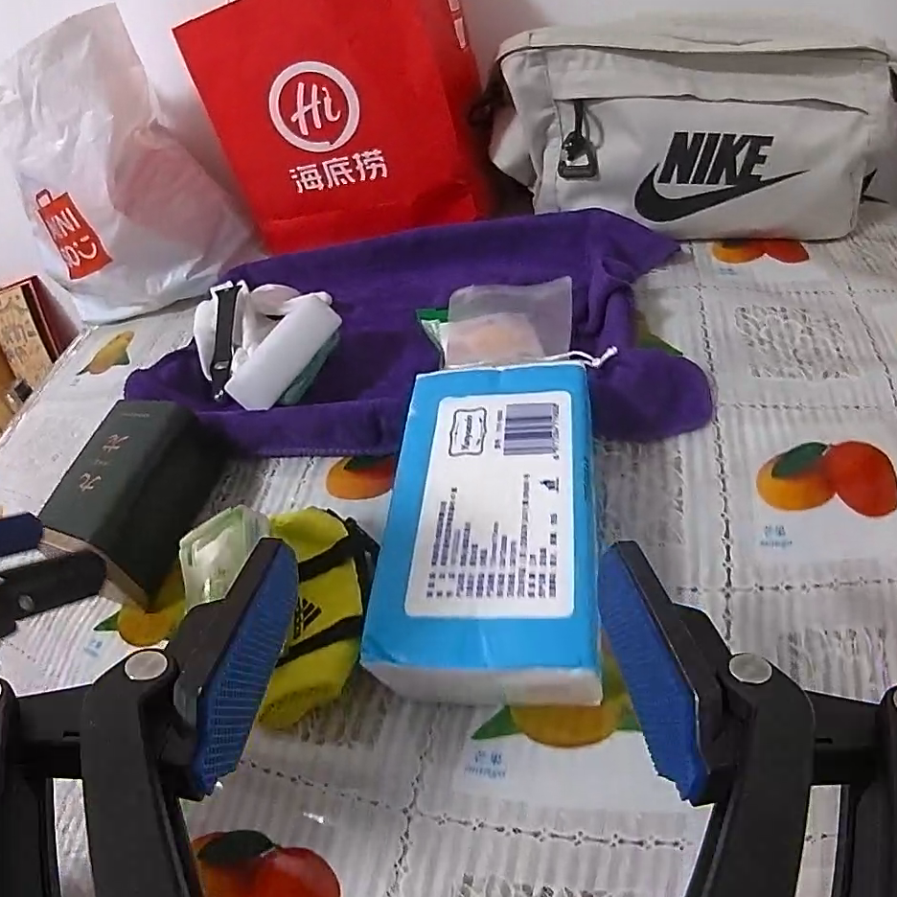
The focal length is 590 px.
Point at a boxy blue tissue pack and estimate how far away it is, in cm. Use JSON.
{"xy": [481, 609], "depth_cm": 20.8}
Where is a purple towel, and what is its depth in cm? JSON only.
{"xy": [646, 393], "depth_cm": 30.7}
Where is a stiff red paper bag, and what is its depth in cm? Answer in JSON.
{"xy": [337, 81], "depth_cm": 42.7}
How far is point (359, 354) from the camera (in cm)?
42.9
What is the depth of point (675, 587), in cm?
25.0
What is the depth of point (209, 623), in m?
0.084
